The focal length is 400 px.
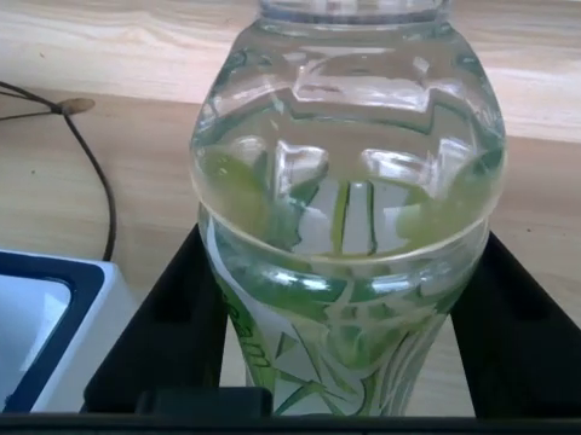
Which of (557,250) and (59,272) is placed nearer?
(59,272)

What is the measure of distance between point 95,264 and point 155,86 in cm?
35.9

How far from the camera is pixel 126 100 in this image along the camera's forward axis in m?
0.49

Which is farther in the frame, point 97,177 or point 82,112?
point 82,112

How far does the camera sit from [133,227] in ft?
1.03

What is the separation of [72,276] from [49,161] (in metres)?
0.25

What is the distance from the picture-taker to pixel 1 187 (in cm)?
35.5

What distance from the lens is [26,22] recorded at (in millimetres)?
474

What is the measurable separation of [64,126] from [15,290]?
1.019ft

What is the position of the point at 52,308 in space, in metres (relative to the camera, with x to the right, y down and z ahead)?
(-0.107, 0.041, 0.182)

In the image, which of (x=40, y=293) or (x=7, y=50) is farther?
(x=7, y=50)

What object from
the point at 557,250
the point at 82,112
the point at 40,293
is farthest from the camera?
the point at 82,112

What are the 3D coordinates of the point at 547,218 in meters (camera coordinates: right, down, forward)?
(0.218, 0.001, 0.324)

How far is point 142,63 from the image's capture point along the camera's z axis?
1.581 feet

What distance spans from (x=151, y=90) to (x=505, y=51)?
403mm

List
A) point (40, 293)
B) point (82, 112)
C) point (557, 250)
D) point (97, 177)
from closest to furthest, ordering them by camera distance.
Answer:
1. point (40, 293)
2. point (557, 250)
3. point (97, 177)
4. point (82, 112)

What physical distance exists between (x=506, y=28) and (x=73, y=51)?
0.48m

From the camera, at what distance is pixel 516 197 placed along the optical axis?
34.5 cm

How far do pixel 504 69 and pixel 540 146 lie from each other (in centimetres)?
9.3

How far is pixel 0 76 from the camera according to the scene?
1.702 ft

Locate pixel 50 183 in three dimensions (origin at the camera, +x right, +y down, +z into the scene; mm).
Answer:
(-214, -31, 361)

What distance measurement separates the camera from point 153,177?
36.9 centimetres

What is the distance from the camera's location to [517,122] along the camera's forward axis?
423 millimetres
